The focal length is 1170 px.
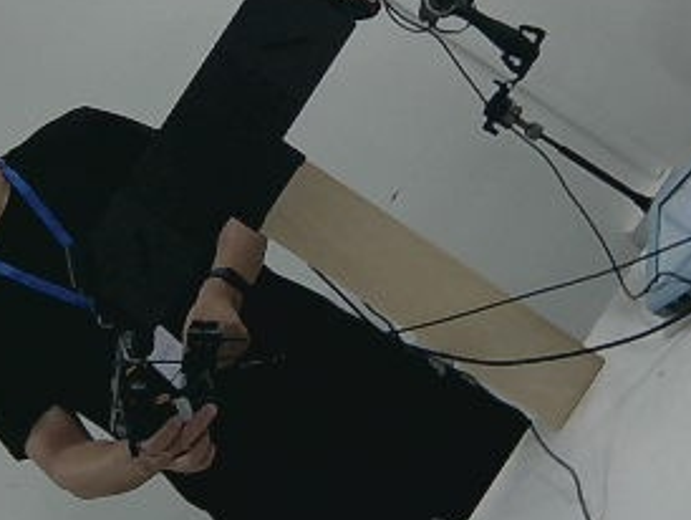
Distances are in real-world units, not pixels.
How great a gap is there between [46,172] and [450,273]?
74.0 cm

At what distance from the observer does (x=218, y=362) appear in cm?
152.7

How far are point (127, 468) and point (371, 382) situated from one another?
39.9cm

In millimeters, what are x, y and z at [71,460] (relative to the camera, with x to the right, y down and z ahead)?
(-384, 281, 1648)

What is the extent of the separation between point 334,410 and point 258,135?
1.996 feet

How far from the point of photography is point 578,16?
2.627 m

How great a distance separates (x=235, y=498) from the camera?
1.751 metres

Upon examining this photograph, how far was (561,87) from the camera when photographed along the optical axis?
263.5 centimetres

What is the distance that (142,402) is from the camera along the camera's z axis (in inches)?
58.82

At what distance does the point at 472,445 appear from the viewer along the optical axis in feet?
5.929

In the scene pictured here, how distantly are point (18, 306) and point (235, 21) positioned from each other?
66.2 cm

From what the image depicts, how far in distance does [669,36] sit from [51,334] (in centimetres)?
161.2

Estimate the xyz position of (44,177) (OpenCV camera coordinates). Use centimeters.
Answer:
(-45.6, -12.3, 174.3)

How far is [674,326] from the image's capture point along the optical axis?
121.8 centimetres

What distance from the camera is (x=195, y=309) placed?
1659 mm

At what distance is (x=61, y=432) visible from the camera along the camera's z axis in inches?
66.27

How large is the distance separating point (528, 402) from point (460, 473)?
0.513 meters

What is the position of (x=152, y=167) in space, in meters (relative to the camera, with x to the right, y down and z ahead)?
(-0.208, -0.099, 1.252)
